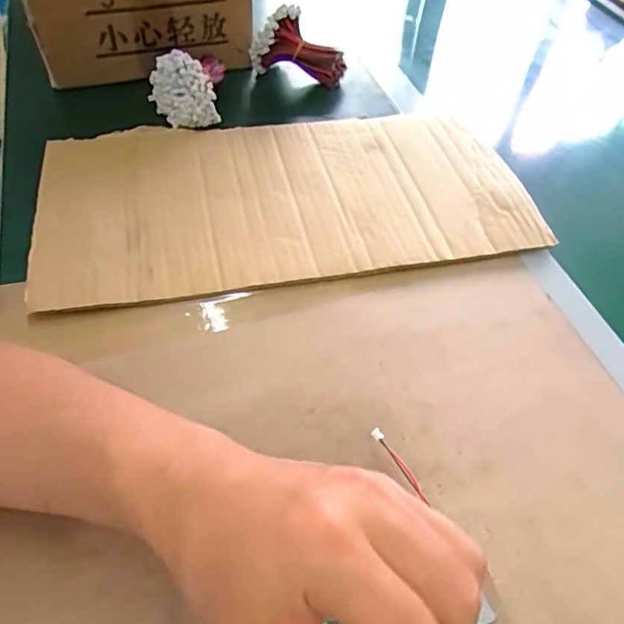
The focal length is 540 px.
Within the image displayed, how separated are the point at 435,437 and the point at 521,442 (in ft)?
0.182

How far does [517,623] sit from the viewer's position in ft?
0.915

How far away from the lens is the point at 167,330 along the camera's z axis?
15.06 inches

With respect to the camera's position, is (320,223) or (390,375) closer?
(390,375)

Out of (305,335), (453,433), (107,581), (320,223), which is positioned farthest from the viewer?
(320,223)

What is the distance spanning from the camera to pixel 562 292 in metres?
0.425

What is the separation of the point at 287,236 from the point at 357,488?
0.276 meters

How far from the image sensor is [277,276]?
16.19 inches

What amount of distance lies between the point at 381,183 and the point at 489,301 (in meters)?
0.151

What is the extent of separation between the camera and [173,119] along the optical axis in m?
0.535

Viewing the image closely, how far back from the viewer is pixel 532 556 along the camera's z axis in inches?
11.86

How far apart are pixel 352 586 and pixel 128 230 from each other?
0.334 metres

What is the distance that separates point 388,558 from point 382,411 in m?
0.169

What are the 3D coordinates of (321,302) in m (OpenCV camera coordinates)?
(0.007, -0.007, 0.409)

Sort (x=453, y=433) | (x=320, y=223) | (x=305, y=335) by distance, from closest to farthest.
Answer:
(x=453, y=433) → (x=305, y=335) → (x=320, y=223)

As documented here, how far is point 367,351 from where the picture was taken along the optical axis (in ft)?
1.251

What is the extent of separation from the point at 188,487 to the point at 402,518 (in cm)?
8.6

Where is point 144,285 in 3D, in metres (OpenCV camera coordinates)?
(-0.124, -0.019, 0.397)

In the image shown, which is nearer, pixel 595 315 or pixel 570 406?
pixel 570 406

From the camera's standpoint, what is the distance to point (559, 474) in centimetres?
33.3

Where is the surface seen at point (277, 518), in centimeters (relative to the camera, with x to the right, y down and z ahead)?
(-1.2, 7.2, 18.7)

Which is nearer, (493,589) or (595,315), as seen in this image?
(493,589)

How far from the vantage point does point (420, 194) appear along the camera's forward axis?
0.486 meters
